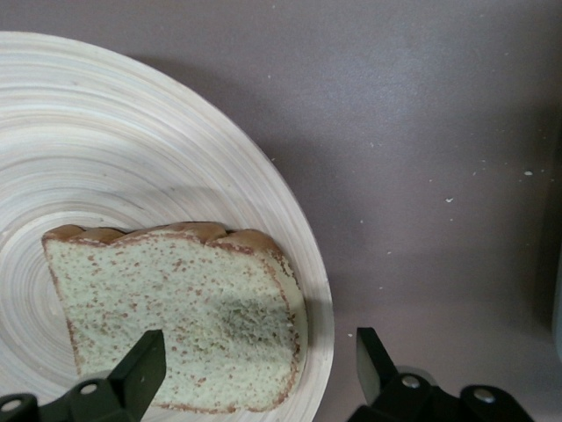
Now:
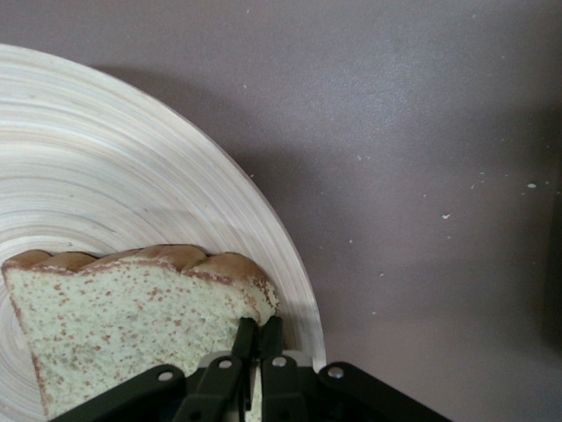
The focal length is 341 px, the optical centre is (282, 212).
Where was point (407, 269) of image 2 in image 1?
[412, 248]
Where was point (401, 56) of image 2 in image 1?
[413, 51]
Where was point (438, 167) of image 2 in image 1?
[444, 155]
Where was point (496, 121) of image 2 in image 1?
[498, 113]
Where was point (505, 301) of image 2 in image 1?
[501, 279]
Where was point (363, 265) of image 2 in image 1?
[372, 244]
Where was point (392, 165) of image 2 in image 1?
[401, 152]
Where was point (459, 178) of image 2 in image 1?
[463, 165]
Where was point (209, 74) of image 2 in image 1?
[236, 64]
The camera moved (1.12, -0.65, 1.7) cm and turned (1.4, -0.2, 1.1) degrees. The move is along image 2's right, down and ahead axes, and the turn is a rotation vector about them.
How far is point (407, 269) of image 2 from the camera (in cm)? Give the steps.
Same point in image 1: (412, 248)
Lens distortion: small
With the camera's turn undone = (412, 248) rotated by (-1.4, 0.2, -1.1) degrees = (414, 254)
Disparity in y = 254 − 269 = -15 px
Pixels from centre = 254 − 212 = 42 px
Depth = (focal length × move down − pixels from centre × move ahead) ÷ disparity = (341 × (-0.65) − 42 × 1.7) ÷ (-15) = (-221.65 − 71.4) ÷ (-15) = -293.05 ÷ (-15) = 19.5 cm
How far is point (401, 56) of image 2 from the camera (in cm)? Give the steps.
Same point in image 1: (413, 51)
Lens distortion: small
With the camera's turn undone = (413, 51) rotated by (-1.4, 0.2, -1.1) degrees = (410, 58)
Disparity in x = 410 − 401 = 9 px, too small to triangulate
Estimated depth ≈ 17.3 cm
